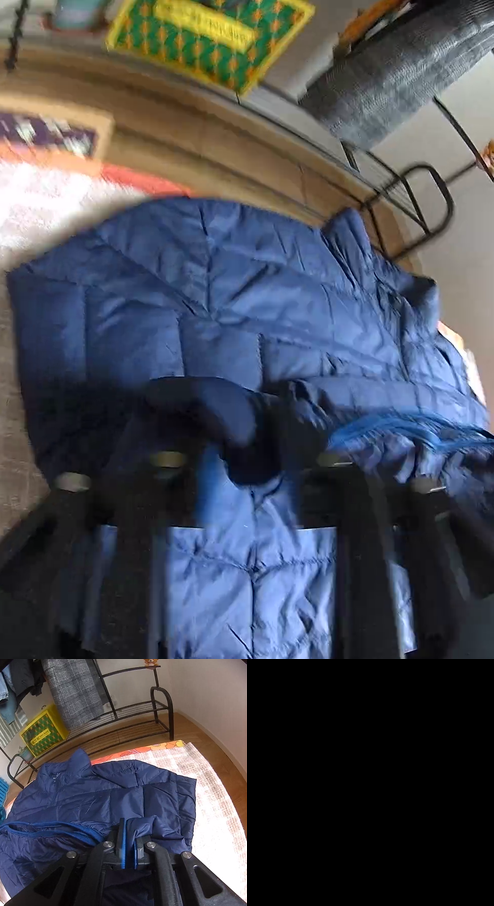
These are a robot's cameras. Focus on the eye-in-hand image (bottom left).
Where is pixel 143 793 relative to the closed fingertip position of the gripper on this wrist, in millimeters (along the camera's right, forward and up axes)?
(28, 63, 26)

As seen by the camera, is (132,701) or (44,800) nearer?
(44,800)

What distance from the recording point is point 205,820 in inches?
6.16

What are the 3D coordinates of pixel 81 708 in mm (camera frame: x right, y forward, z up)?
(-246, 551, 436)

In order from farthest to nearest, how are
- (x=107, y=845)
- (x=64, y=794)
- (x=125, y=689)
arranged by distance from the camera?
(x=125, y=689) > (x=64, y=794) > (x=107, y=845)

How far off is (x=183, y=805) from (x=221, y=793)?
4.20 inches

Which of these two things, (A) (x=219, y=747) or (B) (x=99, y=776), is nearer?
(B) (x=99, y=776)

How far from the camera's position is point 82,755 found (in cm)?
27.3

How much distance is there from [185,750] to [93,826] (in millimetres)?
271

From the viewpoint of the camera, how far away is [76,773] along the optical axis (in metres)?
0.252

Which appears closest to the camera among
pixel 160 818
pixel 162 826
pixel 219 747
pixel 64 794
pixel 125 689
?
pixel 162 826

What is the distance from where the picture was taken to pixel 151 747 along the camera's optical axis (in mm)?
300

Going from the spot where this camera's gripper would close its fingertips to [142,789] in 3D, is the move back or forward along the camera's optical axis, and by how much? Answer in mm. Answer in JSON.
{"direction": "forward", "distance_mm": 68}

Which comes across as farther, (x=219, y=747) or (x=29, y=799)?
(x=219, y=747)

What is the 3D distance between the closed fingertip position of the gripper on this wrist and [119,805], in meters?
0.057

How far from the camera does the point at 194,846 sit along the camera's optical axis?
13.7cm

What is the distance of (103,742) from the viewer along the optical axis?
93.9 cm

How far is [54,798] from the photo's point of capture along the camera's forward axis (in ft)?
0.778

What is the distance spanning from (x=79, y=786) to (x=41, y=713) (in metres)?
0.738

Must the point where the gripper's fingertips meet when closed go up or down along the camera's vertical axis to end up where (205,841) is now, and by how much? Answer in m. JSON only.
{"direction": "down", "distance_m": 0.049}

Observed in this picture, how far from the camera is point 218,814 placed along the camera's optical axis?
15.4cm

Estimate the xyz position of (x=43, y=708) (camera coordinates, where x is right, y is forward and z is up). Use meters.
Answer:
(-0.618, 0.606, 0.585)

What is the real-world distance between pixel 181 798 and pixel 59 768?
0.289 meters

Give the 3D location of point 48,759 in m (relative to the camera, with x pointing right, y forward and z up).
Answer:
(-0.814, 1.070, 0.261)

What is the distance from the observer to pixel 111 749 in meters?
0.864

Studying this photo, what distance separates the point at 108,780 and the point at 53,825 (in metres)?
0.136

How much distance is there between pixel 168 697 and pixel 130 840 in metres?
0.797
